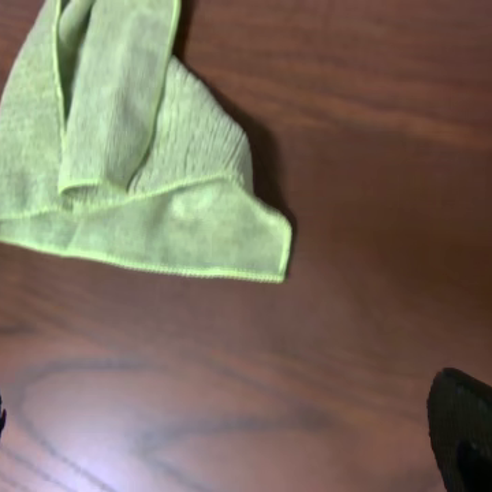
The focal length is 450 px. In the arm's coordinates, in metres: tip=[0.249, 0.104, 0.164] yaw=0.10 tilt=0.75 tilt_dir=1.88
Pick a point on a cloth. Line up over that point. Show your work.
Cloth: at (116, 186)
Where the gripper would land: (265, 393)
Offset right in the image ≈ -0.087 m
Offset up in the image ≈ 0.124 m
Image right, in the arm's axes = (cos(yaw), sin(yaw)) = (cos(0.10), sin(0.10)) = (0.995, 0.100)
Image up, in the arm's axes = (-sin(yaw), cos(yaw)) = (-0.100, 0.995)
Move = offset right × image right + offset up × image up = -0.087 × (0.995, 0.100) + 0.124 × (-0.100, 0.995) = (-0.099, 0.115) m
Goal = tip + move = (0.249, 0.104) + (-0.099, 0.115) = (0.150, 0.219) m
Distance to move = √((-0.099)² + 0.115²) = 0.152 m
Lined up before the move (within 0.02 m)? 0.152 ≥ 0.02, so no
